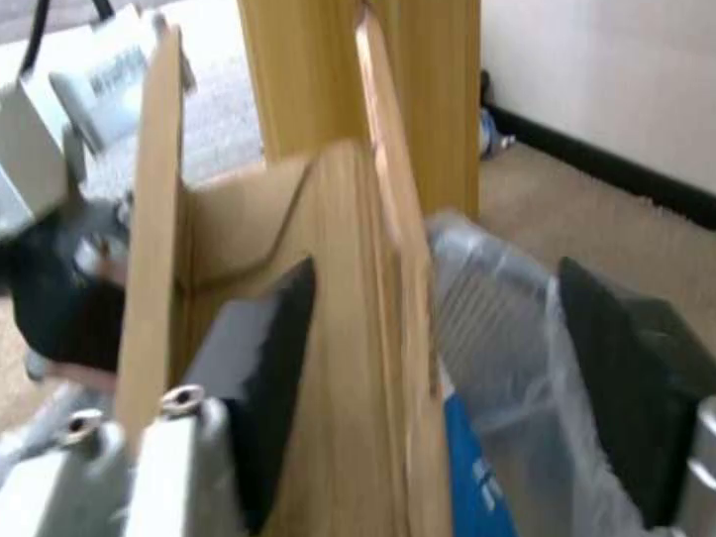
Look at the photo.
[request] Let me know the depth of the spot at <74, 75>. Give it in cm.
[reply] 19.6 centimetres
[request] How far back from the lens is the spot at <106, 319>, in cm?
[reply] 19.3 centimetres
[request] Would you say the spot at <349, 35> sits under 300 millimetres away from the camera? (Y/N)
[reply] N
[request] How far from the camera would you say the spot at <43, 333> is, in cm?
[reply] 18.4 centimetres
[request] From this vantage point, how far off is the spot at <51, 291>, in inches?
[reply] 7.3 inches
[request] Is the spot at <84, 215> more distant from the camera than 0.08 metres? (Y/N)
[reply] Y
